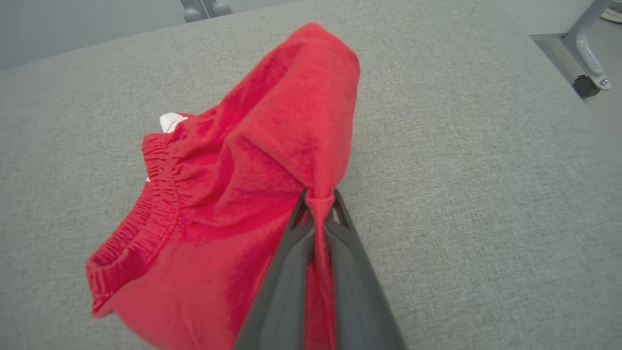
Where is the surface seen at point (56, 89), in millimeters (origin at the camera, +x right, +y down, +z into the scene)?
(-269, -90, 240)

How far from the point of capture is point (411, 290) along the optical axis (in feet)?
0.493

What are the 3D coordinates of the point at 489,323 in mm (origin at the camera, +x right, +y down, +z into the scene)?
(110, 92, 143)

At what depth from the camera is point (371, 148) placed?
0.191m

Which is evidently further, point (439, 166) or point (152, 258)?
point (439, 166)

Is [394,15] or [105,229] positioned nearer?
[105,229]

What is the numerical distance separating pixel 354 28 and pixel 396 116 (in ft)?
0.405

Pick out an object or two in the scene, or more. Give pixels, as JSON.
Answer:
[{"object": "red shorts", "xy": [233, 194]}]

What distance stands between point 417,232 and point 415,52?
0.590ft

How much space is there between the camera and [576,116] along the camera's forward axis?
7.86 inches

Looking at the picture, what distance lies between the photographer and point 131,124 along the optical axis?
20.8 centimetres

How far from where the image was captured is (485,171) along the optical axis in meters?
0.180

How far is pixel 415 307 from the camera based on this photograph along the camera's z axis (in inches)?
5.80

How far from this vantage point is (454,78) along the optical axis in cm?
22.0

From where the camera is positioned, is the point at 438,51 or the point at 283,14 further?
the point at 283,14

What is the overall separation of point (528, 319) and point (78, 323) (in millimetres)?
288

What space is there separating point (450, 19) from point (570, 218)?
23.1 cm

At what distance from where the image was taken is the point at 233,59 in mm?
241
